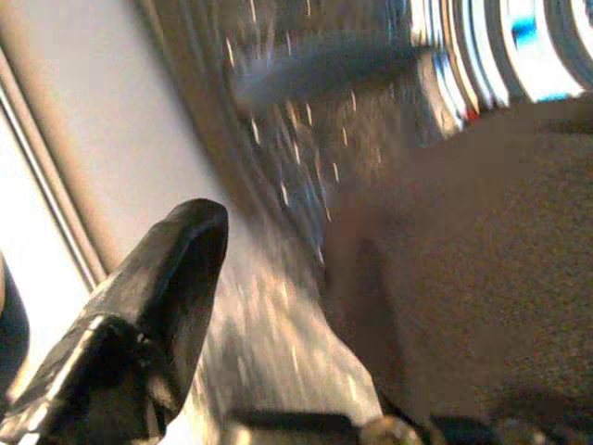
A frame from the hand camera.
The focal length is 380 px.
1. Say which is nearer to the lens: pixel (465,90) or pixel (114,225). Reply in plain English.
The nearer one is pixel (114,225).
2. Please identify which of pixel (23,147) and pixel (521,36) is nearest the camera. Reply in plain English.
Pretty sure it's pixel (23,147).
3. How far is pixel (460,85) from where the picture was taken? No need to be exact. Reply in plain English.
About 50 cm.
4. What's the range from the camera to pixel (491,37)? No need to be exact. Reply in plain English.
Around 50 cm.
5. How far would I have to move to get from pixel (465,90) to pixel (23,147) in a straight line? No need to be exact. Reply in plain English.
I get 51 cm.
